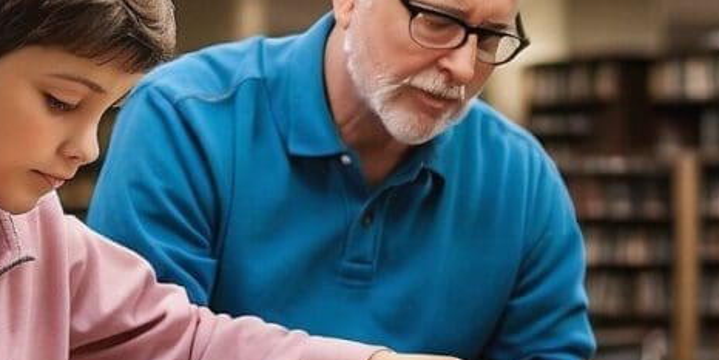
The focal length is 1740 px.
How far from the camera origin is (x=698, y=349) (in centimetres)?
1086

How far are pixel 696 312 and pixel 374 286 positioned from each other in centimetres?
870

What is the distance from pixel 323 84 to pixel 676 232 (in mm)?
8124

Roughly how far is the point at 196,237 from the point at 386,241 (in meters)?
0.22

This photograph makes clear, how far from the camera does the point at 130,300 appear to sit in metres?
1.71

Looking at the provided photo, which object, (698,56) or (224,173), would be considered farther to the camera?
(698,56)

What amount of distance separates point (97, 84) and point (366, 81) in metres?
0.60

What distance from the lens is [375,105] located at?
195 cm

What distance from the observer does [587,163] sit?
35.8ft

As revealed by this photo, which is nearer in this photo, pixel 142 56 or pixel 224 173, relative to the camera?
pixel 142 56

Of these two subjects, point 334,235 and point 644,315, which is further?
point 644,315

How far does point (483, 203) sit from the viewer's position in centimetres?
203

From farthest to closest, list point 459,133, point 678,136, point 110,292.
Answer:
1. point 678,136
2. point 459,133
3. point 110,292

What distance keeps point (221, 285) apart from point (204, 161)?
0.47ft

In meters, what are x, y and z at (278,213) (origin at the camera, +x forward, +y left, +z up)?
(1.98, 0.09, -0.04)

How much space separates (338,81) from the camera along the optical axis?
204cm

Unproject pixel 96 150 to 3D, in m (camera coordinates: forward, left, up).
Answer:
(1.42, 0.21, 0.02)

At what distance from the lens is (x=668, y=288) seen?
10477 mm

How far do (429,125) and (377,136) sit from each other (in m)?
0.11

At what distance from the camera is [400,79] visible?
6.31ft

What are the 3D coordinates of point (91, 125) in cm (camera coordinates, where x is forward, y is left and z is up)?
(142, 22, 4)

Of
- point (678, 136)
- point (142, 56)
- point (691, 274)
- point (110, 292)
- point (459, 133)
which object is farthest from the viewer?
point (678, 136)

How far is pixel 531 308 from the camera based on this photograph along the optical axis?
2049 millimetres
